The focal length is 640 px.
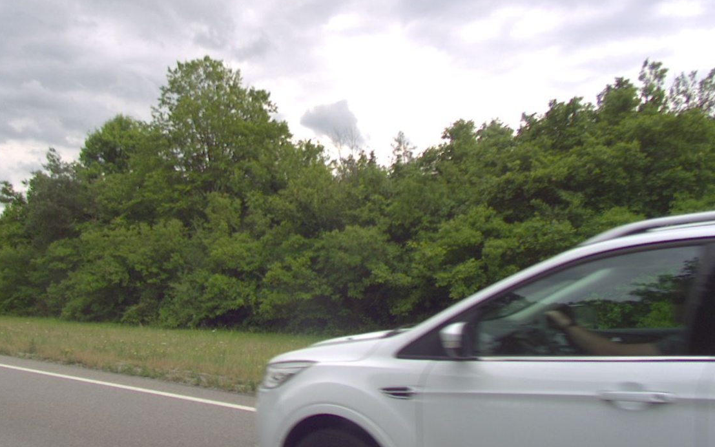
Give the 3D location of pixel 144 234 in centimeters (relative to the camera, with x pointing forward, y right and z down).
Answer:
(2600, -888, 42)

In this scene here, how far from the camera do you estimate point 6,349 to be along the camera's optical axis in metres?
11.3

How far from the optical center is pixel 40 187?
1199 inches

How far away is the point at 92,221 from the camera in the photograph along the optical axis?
93.5 feet

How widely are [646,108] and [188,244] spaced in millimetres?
16148

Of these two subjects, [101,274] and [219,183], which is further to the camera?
[219,183]

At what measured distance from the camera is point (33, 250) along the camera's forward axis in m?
30.9

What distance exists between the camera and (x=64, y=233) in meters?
31.1

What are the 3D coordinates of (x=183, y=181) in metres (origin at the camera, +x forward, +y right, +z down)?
(29.43, -8.11, -1.93)

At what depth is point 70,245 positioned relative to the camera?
29.2 m

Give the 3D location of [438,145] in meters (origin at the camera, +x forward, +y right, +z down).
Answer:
(22.74, 2.65, -2.53)

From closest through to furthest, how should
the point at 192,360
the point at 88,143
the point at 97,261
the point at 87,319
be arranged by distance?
the point at 192,360
the point at 87,319
the point at 97,261
the point at 88,143

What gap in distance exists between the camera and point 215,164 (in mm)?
28564

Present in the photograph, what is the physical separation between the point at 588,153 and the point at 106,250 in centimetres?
1817

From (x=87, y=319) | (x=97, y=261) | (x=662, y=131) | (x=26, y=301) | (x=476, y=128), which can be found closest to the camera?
(x=662, y=131)

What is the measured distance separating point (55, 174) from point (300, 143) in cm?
1257

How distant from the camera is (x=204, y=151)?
1211 inches

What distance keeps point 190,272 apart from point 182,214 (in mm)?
6451

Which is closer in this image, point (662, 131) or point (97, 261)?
point (662, 131)

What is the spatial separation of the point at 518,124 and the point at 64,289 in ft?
65.1

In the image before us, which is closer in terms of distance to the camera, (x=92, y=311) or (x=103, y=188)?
(x=92, y=311)

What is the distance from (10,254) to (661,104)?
27.6 meters

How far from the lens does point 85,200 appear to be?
32.6 meters
